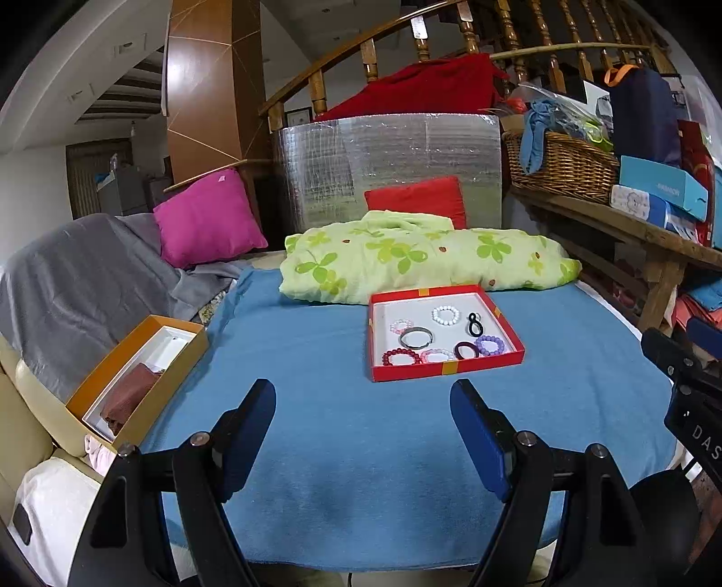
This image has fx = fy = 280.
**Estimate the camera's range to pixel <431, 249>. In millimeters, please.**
641 mm

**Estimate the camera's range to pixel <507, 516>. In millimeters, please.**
45 mm

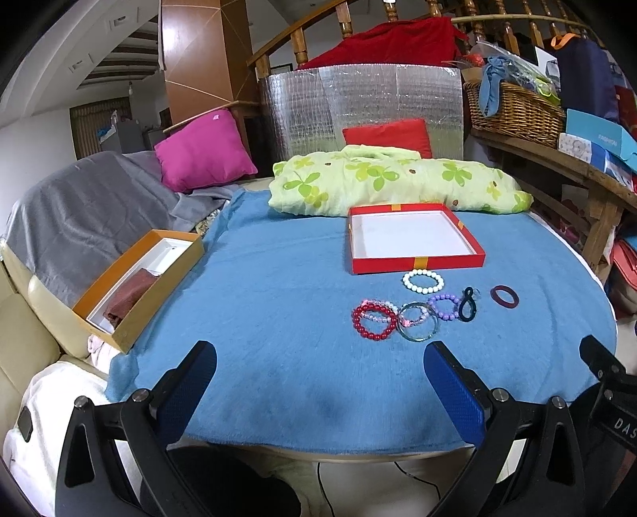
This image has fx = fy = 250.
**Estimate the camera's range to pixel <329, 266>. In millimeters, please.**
475 mm

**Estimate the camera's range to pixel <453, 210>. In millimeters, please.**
602 mm

